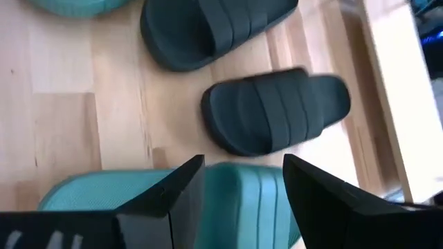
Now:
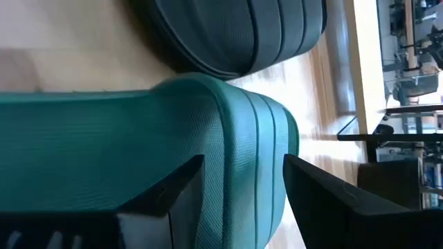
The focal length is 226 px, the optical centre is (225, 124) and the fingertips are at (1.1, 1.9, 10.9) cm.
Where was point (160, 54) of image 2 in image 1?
[220, 144]
